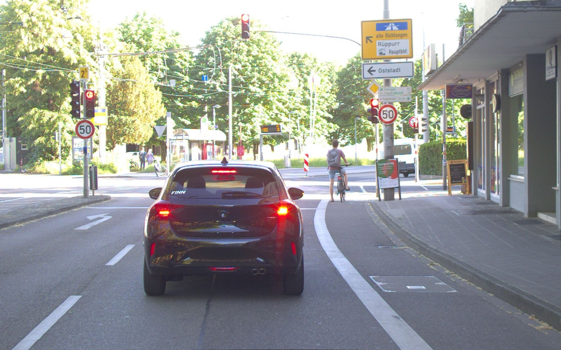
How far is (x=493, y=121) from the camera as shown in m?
27.6

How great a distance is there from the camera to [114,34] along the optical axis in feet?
241

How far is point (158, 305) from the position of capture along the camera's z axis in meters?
10.2

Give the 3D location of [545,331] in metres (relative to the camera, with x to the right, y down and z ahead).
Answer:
(2.37, 1.42, 8.90)

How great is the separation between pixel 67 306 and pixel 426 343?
3.87m

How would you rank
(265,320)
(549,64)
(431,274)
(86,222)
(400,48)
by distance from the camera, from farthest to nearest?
(400,48)
(86,222)
(549,64)
(431,274)
(265,320)

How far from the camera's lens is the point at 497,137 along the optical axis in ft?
85.2

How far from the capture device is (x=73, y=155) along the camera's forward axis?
75011 mm

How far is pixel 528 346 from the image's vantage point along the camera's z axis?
816cm

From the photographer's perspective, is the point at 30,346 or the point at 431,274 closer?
the point at 30,346

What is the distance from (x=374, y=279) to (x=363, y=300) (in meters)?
1.79

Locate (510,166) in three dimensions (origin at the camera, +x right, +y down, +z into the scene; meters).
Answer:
(5.33, -0.11, 23.03)

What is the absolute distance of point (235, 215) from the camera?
393 inches

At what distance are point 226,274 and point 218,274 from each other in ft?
0.29

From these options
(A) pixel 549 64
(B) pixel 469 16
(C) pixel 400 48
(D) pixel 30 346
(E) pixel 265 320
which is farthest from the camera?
(B) pixel 469 16

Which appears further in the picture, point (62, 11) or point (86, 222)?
point (62, 11)

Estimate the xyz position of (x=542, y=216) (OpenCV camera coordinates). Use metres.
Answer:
(5.13, 0.86, 19.45)

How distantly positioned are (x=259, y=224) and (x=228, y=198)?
0.40 m

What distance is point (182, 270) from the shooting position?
386 inches

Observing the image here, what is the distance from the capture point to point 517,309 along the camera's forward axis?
1012 cm

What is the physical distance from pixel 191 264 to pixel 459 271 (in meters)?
4.57

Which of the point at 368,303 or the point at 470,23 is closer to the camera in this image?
the point at 368,303

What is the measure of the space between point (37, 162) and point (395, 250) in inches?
2564
